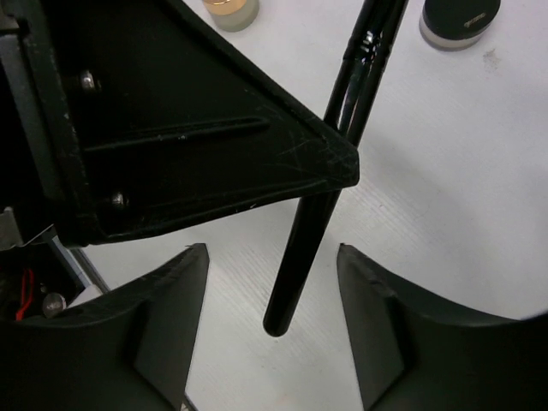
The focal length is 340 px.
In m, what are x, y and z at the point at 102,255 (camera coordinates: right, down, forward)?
(-0.190, 0.058, 0.377)

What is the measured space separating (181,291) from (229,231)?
0.24 meters

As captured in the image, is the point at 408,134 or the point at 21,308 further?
the point at 21,308

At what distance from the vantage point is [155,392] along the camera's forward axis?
0.09 m

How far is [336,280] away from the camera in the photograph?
31.6cm

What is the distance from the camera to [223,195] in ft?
0.33

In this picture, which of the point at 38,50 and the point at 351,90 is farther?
the point at 351,90

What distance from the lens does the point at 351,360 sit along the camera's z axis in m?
0.30

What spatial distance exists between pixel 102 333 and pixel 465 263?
0.31m

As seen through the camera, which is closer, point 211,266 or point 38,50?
point 38,50

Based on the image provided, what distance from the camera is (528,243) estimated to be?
0.932ft

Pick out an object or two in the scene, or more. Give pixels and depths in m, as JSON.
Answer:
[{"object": "black-lidded jar", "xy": [461, 19], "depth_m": 0.294}]

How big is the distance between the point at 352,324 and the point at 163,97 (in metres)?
0.10

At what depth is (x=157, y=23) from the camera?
0.275 ft

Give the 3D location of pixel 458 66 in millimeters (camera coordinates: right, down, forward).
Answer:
(177, -130, 314)

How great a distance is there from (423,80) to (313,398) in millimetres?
315

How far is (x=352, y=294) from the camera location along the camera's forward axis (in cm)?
12.2

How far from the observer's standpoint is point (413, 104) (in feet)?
1.05
